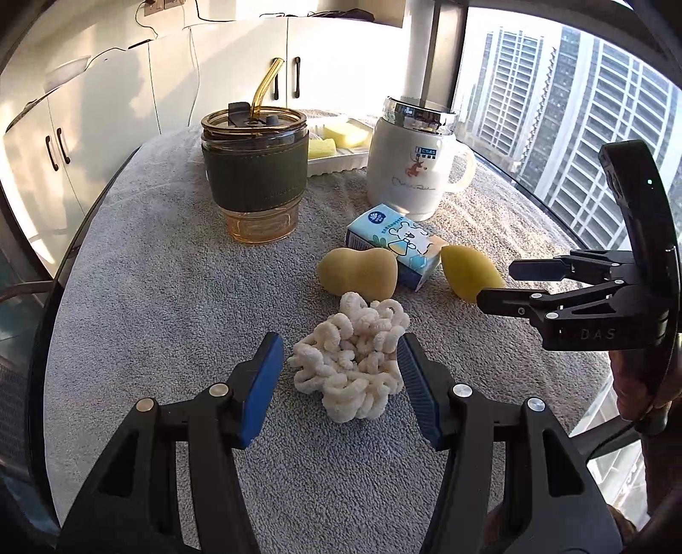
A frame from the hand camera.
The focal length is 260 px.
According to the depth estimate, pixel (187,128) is 50.9 cm from the camera.
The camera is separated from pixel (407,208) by 25.8 cm.
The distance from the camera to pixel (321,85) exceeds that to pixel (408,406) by 49.1 cm.
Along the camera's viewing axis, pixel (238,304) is 18.7 cm out.
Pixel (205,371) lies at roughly 14.8 cm from the camera.
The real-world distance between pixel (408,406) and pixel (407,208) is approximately 19.0 cm.
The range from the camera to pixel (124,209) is 26.6 cm.
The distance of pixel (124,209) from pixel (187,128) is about 37.6 cm.
